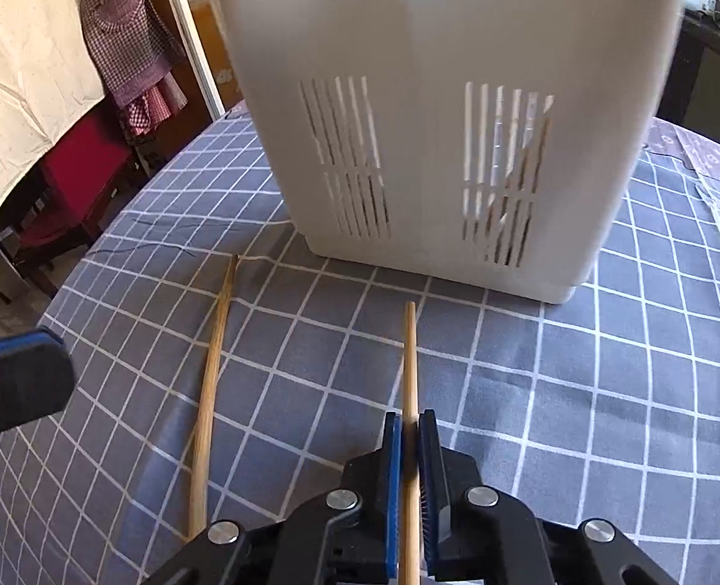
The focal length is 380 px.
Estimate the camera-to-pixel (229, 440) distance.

14.0 cm

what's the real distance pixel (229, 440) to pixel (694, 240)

27.0 cm

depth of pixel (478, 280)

15.6 cm

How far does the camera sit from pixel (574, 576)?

5.0 cm

